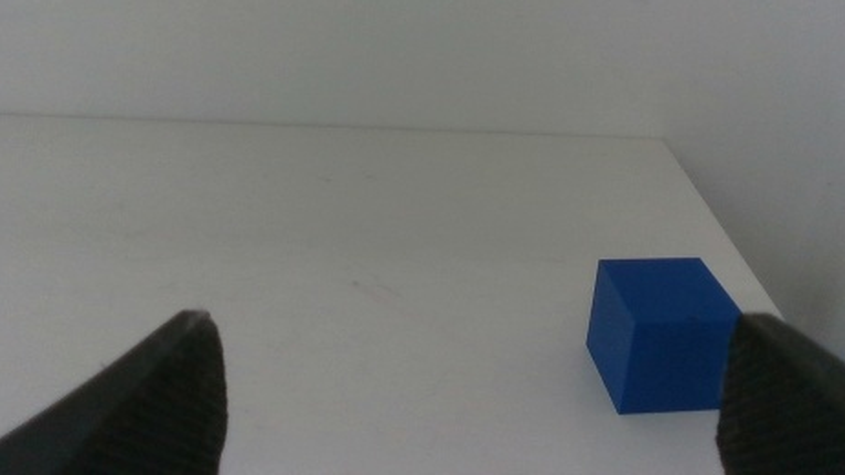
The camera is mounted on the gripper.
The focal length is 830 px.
Is the blue cube at (666, 335) sitting left or right of the fingertips? right
By how much should the gripper move forward to bring its tips level with the blue cube at (666, 335)? 205 mm
